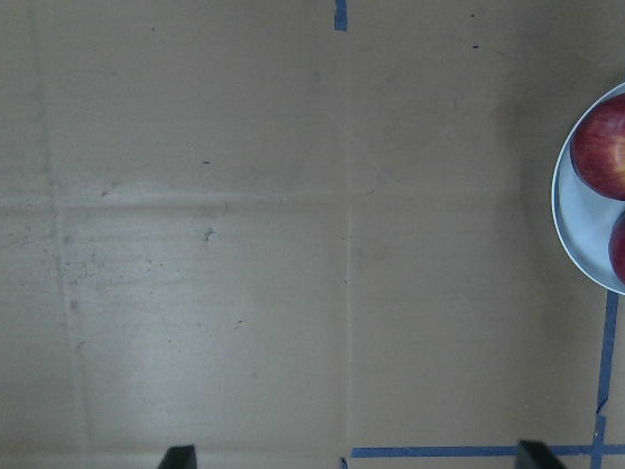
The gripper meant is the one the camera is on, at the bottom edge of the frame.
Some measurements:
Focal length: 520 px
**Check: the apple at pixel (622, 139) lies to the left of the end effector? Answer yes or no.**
No

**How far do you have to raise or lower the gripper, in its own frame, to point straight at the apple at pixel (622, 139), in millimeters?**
You'd move 127 millimeters up.

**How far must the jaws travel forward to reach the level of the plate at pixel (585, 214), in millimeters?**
288 millimeters.

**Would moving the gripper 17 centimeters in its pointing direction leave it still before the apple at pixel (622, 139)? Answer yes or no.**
Yes

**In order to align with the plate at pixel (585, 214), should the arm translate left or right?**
Right, that's it.

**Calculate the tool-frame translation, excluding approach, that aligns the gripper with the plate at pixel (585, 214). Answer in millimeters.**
It's 213 millimeters right and 75 millimeters up.

